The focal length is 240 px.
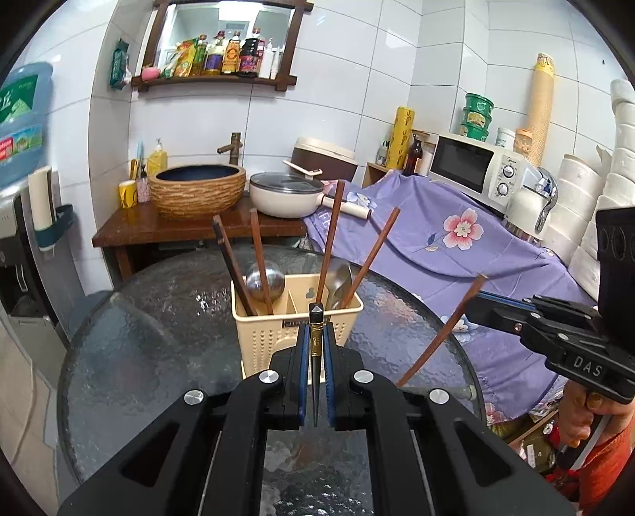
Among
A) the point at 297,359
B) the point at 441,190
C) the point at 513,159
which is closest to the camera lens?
the point at 297,359

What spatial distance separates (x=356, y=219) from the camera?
0.868 meters

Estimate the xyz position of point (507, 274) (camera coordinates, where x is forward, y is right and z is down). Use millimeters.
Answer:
(592, 593, 24)

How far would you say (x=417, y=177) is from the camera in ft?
3.298

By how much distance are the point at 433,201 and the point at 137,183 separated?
1253 millimetres

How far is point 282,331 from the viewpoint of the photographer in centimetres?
25.1

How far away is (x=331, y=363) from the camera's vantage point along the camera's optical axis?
0.090m

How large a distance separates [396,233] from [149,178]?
94.7 centimetres

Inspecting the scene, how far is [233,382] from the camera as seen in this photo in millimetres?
316

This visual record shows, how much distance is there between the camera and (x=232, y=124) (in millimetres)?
949

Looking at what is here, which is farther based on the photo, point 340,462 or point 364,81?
point 364,81

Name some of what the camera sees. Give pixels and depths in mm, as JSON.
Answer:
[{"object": "black chopstick", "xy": [315, 349], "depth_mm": 124}]

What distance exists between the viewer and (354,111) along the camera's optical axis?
3.641ft

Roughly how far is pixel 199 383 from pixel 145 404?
0.094 metres

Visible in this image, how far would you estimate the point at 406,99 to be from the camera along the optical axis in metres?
1.140

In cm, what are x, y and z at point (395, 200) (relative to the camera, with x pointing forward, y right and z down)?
(103.1, 35.3, -30.0)

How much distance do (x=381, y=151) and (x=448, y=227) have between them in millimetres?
692

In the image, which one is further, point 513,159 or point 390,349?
point 513,159
